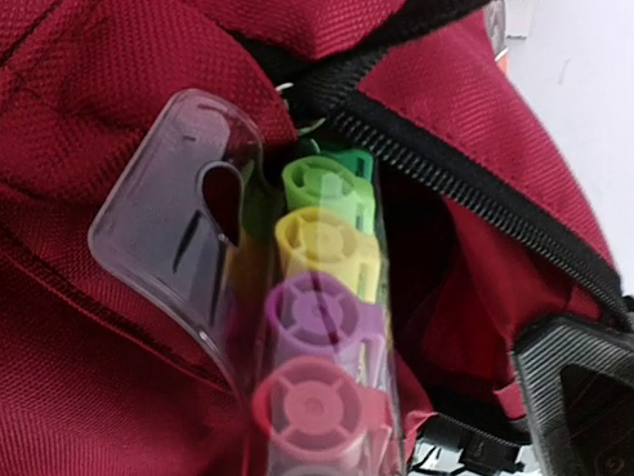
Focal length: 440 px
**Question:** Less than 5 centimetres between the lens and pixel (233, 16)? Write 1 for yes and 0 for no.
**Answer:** 0

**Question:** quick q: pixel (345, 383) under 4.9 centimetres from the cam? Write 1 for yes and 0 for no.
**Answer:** 0

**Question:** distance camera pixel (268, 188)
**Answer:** 8.5 centimetres.

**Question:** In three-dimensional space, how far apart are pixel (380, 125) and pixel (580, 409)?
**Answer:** 11.4 centimetres.

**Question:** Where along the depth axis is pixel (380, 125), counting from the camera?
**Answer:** 8.2 centimetres.

